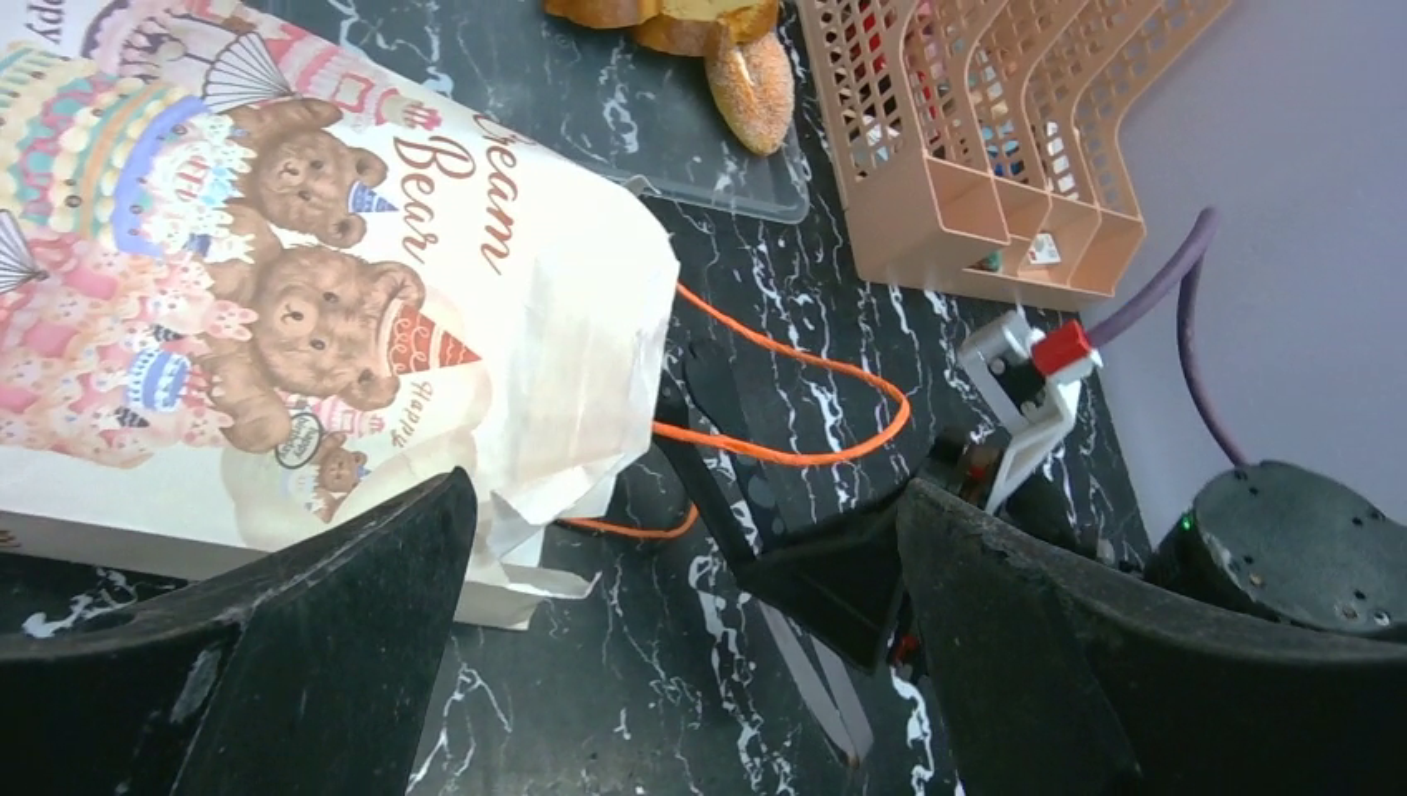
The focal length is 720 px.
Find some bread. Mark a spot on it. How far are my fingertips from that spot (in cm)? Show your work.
Where the fingertips would meet: pixel (681, 495), depth ≈ 14.9 cm
Bread: pixel (749, 67), depth ≈ 53.0 cm
Ahead = object depth − fingertip depth = 53.0 − 14.9 = 38.1 cm
Right of the fingertips ≈ 4.5 cm
Down from the fingertips ≈ -26.9 cm
Total distance = √(ahead² + right² + down²) = √(38.1² + 4.5² + (-26.9)²) = 46.9 cm
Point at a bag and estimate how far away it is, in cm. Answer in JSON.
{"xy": [334, 307], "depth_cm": 25.6}
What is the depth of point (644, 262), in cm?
30.9
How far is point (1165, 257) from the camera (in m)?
0.74
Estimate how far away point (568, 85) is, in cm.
49.5
